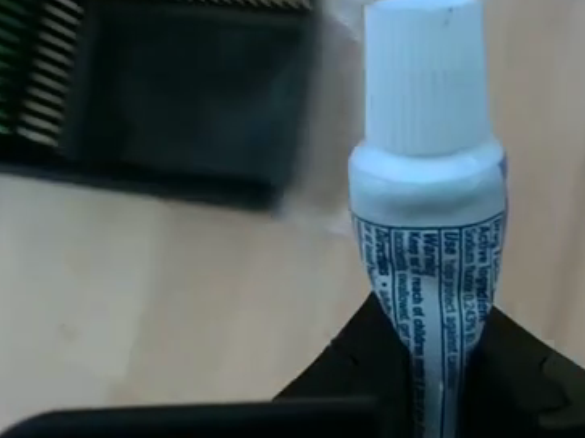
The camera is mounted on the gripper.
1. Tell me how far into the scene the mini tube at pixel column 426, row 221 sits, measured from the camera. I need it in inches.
2.8 inches.
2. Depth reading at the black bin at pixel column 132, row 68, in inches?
11.1 inches.
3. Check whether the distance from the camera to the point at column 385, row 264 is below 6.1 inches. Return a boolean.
True
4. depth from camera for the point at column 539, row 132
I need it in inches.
8.5 inches.
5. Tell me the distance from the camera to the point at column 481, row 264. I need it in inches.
2.9 inches.
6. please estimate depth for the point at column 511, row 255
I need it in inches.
8.6 inches.
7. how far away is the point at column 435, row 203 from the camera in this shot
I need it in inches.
2.8 inches.
